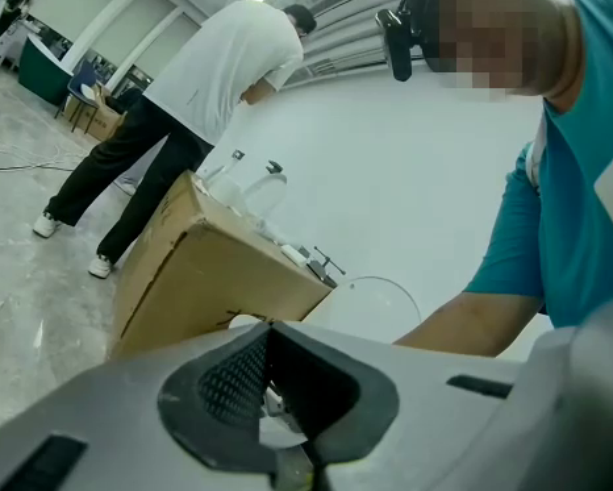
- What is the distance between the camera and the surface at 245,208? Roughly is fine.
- About 32 in.
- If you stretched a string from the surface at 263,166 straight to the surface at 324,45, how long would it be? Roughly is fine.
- About 64 in.
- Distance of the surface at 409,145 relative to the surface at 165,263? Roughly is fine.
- About 56 in.
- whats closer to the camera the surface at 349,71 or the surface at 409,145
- The surface at 409,145.
